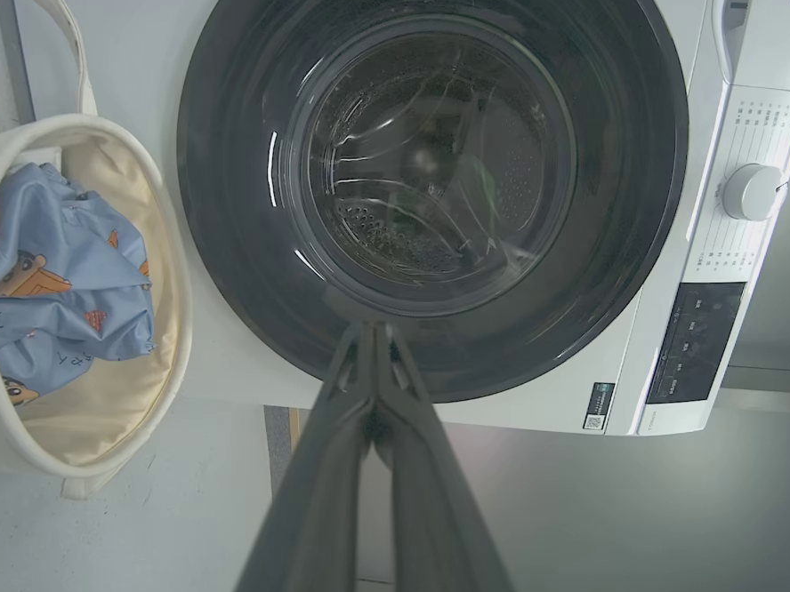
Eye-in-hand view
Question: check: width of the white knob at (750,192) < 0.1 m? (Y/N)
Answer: Y

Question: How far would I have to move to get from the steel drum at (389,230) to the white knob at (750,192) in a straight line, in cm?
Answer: Around 35.9 cm

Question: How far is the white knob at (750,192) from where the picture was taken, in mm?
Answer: Around 406 mm

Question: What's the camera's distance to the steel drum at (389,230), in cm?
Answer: Around 49.9 cm

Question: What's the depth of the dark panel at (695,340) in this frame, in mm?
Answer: Around 490 mm

